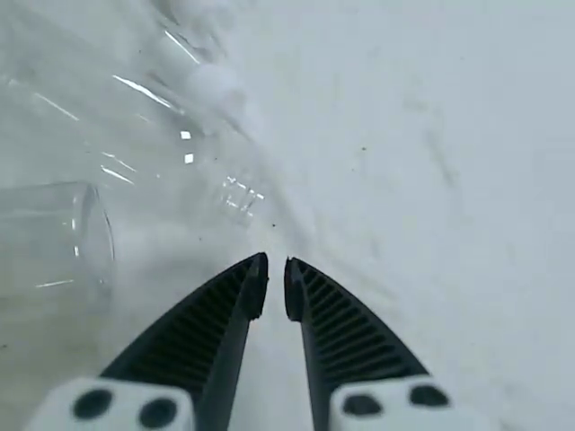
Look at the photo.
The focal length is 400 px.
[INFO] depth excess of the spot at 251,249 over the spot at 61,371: 31 mm
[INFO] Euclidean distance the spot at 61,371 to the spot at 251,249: 77 mm
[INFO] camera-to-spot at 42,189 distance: 152 mm
